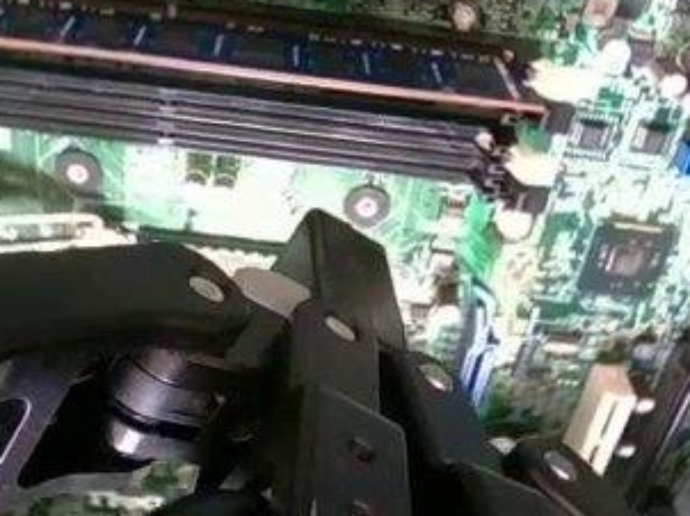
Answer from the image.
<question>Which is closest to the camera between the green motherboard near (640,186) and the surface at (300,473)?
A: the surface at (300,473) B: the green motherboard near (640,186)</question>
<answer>A</answer>
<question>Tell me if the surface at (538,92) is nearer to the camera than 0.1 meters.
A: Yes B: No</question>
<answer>B</answer>
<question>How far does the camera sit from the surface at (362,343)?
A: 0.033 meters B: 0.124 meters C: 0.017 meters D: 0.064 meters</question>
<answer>B</answer>
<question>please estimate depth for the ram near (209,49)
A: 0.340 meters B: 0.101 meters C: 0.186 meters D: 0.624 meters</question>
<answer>C</answer>
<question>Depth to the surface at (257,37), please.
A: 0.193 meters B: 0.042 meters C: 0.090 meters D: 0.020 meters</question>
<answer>A</answer>
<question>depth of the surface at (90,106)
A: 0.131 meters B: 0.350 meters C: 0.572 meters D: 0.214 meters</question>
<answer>D</answer>
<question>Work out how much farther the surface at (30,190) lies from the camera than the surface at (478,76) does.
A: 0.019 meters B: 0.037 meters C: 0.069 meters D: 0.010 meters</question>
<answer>B</answer>
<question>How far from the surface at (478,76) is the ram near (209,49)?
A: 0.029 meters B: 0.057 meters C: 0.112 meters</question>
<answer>B</answer>
